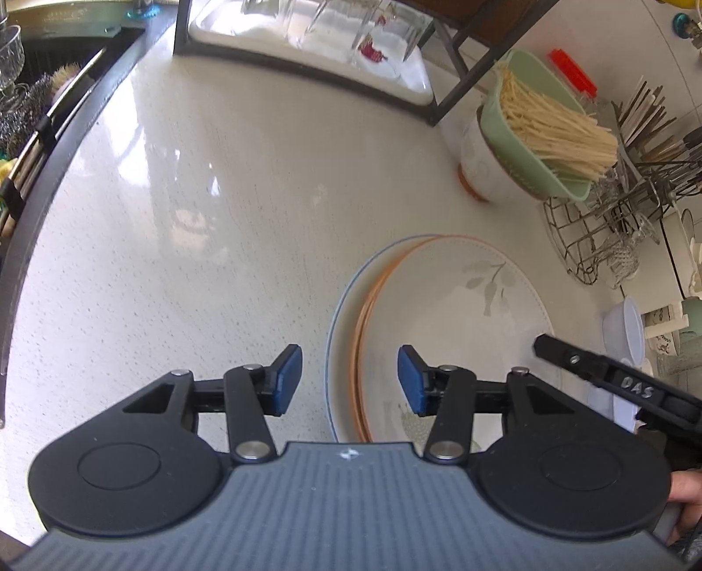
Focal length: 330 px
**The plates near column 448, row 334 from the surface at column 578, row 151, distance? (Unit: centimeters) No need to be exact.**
About 21 centimeters.

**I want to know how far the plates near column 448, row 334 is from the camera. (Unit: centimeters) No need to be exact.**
About 21 centimeters from the camera.

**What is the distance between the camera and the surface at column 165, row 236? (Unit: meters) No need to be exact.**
The surface at column 165, row 236 sits about 0.18 meters away.

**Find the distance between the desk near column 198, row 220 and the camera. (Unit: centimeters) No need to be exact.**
I'd estimate 19 centimeters.

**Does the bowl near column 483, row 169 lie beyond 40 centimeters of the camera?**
no

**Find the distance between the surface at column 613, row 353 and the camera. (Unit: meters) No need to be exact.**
0.37 meters from the camera.

